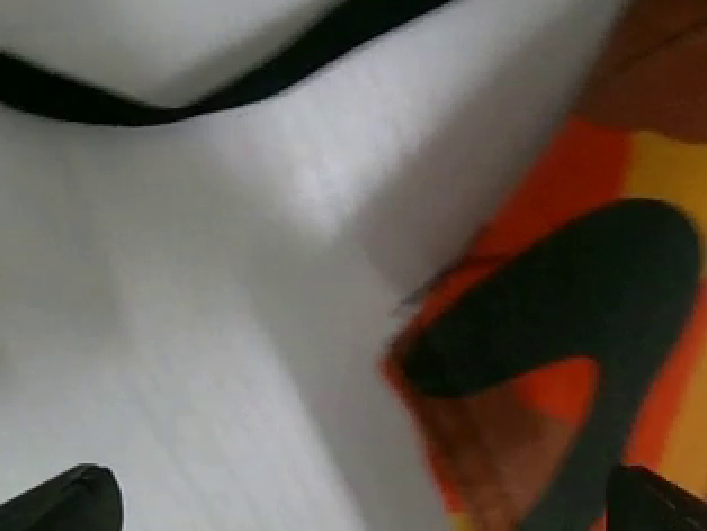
The black drawstring at [323, 23]: more than 0.09 meters from the lens or not? True or false?
true

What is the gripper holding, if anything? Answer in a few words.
Nothing; it's empty

Is the spot at pixel [59, 52] more remote from the camera than the spot at pixel [341, 446]? True or false?
false

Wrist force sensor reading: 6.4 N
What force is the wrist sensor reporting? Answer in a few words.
6.4 N

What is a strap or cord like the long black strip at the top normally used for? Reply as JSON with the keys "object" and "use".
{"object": "black strap or cord", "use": "tying, fastening or carrying things"}

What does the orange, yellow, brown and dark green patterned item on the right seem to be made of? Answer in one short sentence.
It seems to be made of woven fabric.

